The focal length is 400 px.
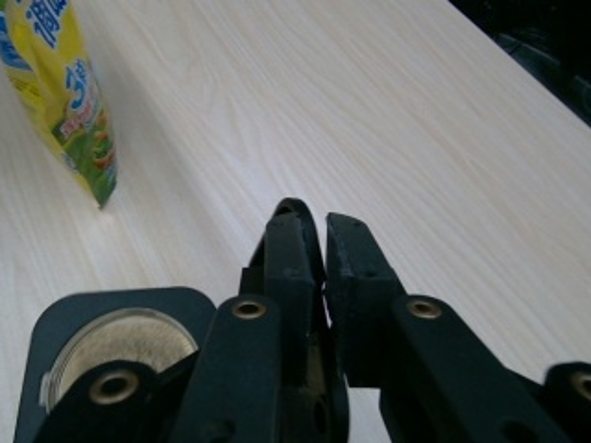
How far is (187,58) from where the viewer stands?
0.361 metres

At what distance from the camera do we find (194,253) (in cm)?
27.1

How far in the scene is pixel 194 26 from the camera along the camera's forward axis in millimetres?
384

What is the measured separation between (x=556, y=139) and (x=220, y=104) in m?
0.339

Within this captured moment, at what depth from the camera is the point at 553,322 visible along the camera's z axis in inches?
12.09

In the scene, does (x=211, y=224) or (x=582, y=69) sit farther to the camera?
(x=582, y=69)

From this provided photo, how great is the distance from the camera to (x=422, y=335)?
0.064 metres

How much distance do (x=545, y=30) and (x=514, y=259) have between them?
5.763ft

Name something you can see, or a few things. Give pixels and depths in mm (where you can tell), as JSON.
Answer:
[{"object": "pouch", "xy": [61, 102], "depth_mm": 200}, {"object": "jar", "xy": [117, 347]}]

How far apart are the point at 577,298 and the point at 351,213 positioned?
190 millimetres

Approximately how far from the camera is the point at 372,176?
1.111 feet

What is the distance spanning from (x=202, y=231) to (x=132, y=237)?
4.7cm

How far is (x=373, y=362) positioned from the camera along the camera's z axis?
79 mm

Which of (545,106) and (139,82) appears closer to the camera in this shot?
(139,82)

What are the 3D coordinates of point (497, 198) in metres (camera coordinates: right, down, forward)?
(0.177, -0.020, 0.358)

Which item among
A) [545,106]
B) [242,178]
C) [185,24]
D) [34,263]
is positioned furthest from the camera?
[545,106]

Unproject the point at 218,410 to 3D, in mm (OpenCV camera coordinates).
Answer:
(-9, 23, 49)

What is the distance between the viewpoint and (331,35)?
42.3 cm
